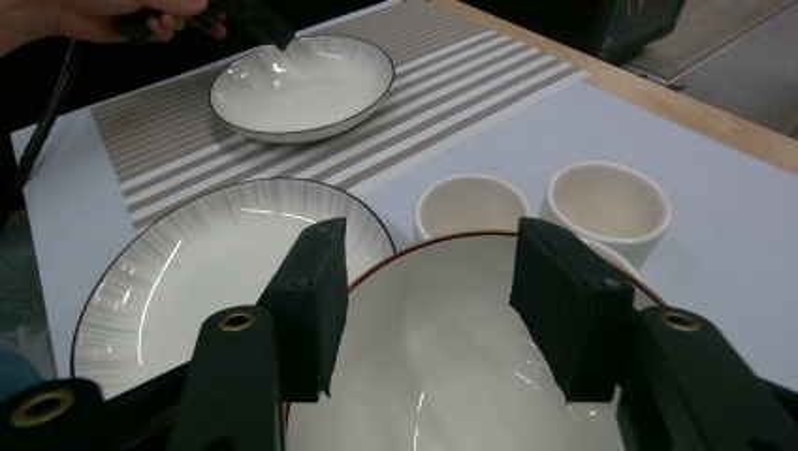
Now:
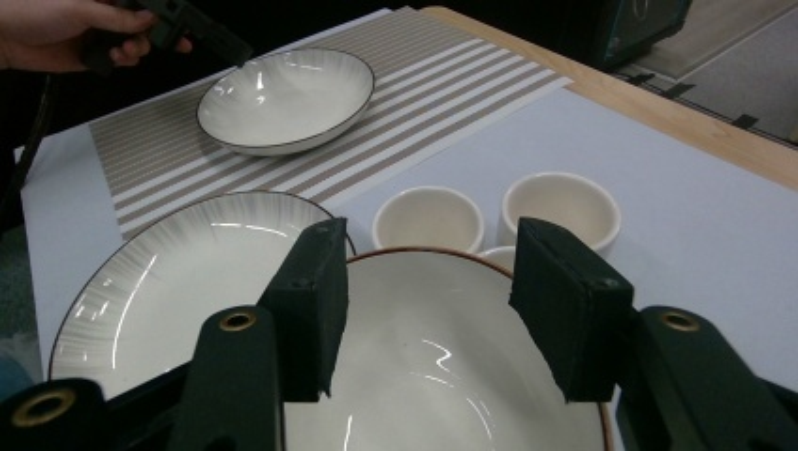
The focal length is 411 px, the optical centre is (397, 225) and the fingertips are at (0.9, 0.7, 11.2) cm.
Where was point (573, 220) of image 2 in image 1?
[616, 212]
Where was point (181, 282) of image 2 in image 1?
[203, 272]
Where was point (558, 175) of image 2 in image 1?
[604, 165]
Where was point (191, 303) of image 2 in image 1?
[214, 294]
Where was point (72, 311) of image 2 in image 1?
[91, 301]
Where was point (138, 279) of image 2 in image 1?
[160, 268]
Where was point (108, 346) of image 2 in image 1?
[131, 338]
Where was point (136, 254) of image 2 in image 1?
[155, 243]
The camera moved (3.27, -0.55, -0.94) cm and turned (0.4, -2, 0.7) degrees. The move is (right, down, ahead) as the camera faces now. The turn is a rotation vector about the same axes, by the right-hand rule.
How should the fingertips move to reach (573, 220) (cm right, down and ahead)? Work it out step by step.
In image 1: (616, 212)
Lens distortion: small
Corrected for the turn = (616, 212) rotated by (-0.4, 2, -0.7) degrees = (635, 212)
Parallax in x = 635 - 573 = 62 px
Pixels from centre = 635 - 397 = 238 px
Depth = (focal length * move right - pixels from centre * move ahead) / parallax = (411 * 3.27 - 238 * (-0.94)) / 62 = (1343.97 - (-223.72)) / 62 = 1567.69 / 62 = 25.3 cm
Right of the camera = (x - centre x) * depth / focal length = (573 - 397) * 25.3 / 411 = 10.8 cm
Down from the camera = (y - centre y) * depth / focal length = (220 - 225) * 25.3 / 411 = -0.3 cm
Offset = (right, down, depth) - fingertips = (10.8, -0.3, 25.3) - (0.9, 0.7, 11.2) = (9.9, -1.0, 14.1) cm
Between the fingers? no
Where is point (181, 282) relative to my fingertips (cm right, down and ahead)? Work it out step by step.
In image 1: (203, 272)
Lens distortion: small
Corrected for the turn = (203, 272) rotated by (-0.4, 2, -0.7) degrees = (221, 276)
Parallax in x = 221 - 181 = 40 px
Pixels from centre = 221 - 397 = -176 px
Depth = (focal length * move right - pixels from centre * move ahead) / parallax = (411 * 3.27 - (-176) * (-0.94)) / 40 = (1343.97 - 165.44) / 40 = 1178.53 / 40 = 29.5 cm
Right of the camera = (x - centre x) * depth / focal length = (181 - 397) * 29.5 / 411 = -15.5 cm
Down from the camera = (y - centre y) * depth / focal length = (282 - 225) * 29.5 / 411 = 4.1 cm
Offset = (right, down, depth) - fingertips = (-15.5, 4.1, 29.5) - (0.9, 0.7, 11.2) = (-16.4, 3.4, 18.3) cm
Between the fingers? no
